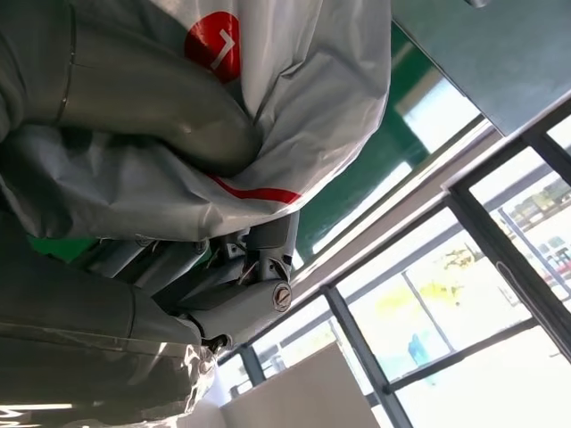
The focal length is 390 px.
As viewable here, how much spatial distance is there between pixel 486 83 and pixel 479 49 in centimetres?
7.5

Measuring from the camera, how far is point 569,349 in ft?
7.516

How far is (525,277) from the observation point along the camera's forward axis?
246.5 centimetres

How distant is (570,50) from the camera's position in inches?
18.34

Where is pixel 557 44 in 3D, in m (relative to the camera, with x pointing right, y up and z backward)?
(0.292, 0.184, -0.440)

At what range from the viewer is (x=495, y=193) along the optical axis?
269.2 centimetres

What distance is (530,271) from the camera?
2.479 metres

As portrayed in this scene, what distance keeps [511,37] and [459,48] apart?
0.064 metres

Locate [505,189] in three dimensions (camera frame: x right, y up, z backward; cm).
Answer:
(144.8, 16.1, -265.8)

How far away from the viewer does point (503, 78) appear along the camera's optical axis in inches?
17.92

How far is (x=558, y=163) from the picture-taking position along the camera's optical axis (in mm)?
2481

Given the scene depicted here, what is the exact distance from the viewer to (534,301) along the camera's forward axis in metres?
2.410

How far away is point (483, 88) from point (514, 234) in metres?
2.489

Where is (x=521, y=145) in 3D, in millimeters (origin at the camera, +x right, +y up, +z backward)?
(1530, 444, -2626)

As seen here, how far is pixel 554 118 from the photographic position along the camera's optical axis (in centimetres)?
250.2

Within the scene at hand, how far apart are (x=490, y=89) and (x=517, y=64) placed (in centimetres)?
3.5
